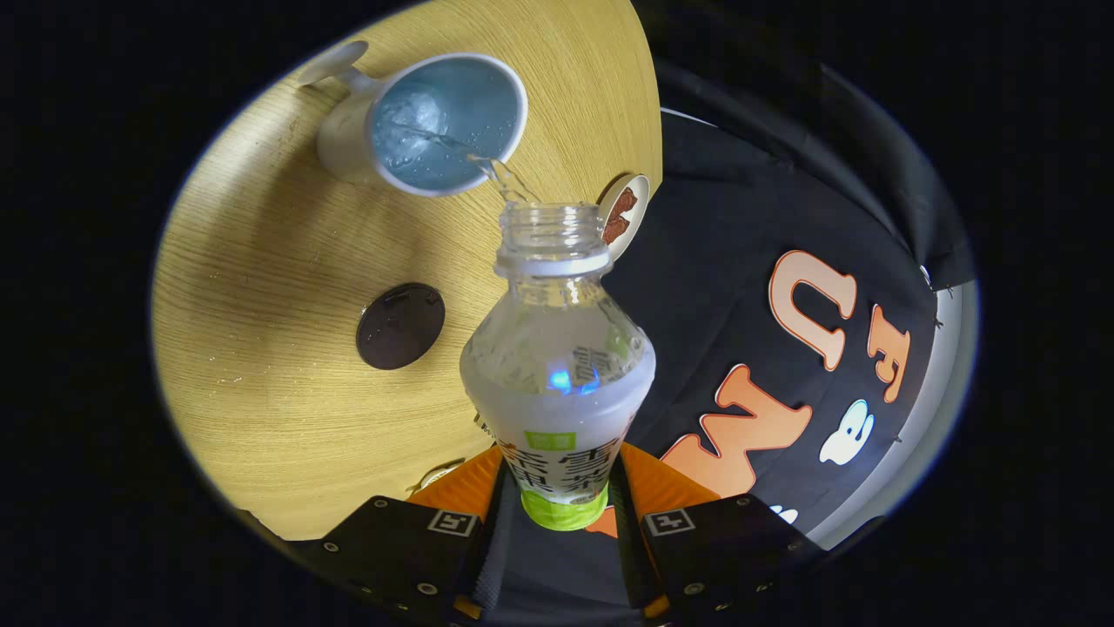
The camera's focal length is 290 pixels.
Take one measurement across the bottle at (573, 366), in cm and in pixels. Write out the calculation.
Actual span ≈ 5.5 cm
Endpoints: (470, 338), (648, 388)
Apparent span = sqrt((648 - 470)^2 + (388 - 338)^2) = 185 px
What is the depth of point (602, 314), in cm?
7.9
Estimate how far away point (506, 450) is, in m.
0.093
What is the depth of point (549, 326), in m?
0.074
